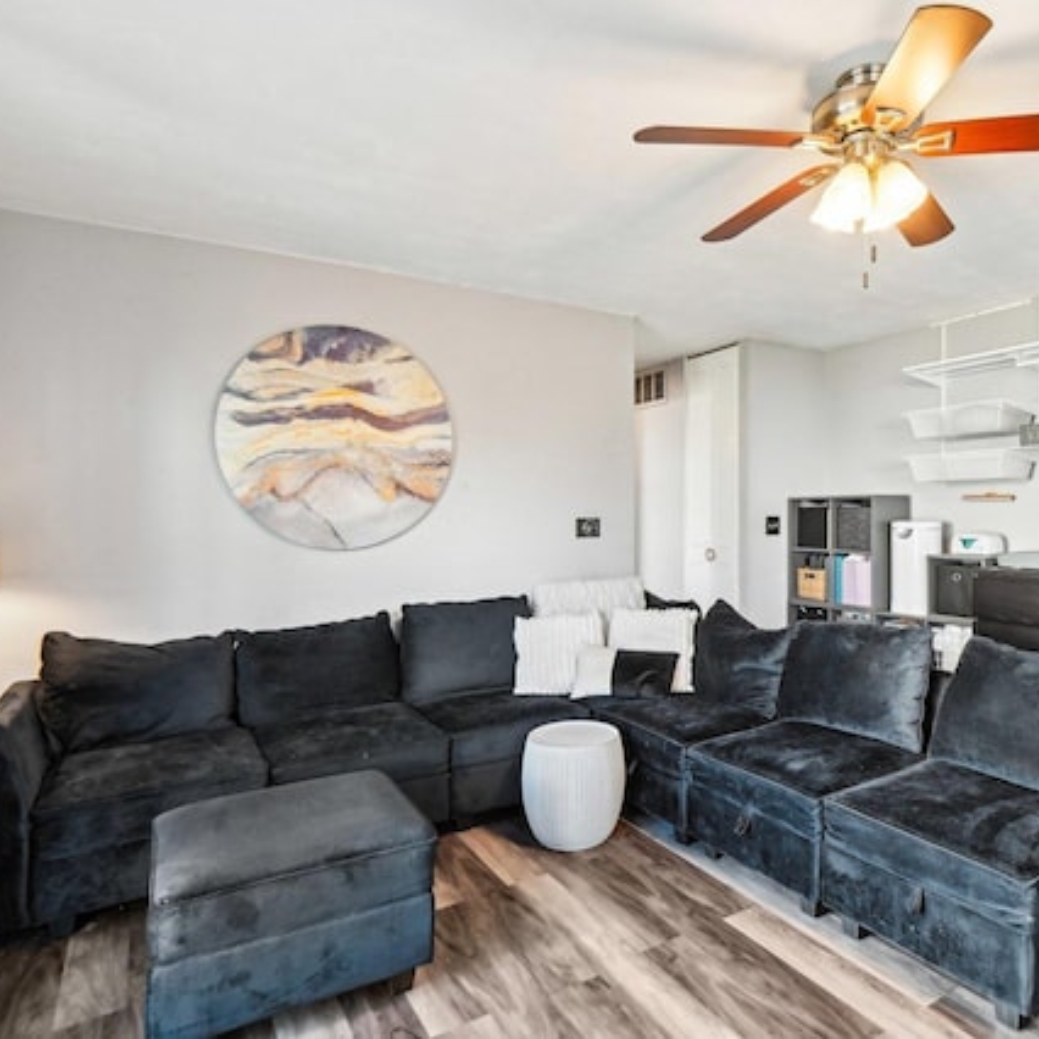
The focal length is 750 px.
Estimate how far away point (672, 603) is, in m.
4.344
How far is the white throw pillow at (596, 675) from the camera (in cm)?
362.1
